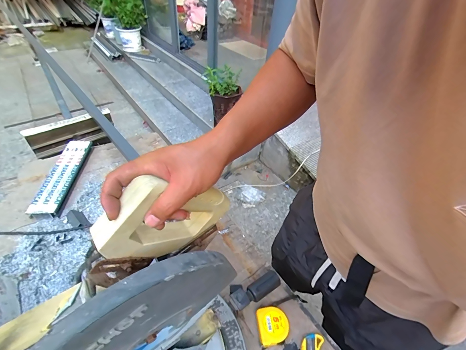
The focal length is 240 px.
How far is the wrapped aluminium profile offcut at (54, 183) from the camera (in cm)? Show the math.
Endpoints: (84, 140), (40, 214)
Actual size ~ 28.9 cm
Size in the image = sqrt((84 - 40)**2 + (214 - 140)**2) = 86 px
Depth = focal length * actual size / size in the image = 240 * 28.9 / 86 = 80.7 cm
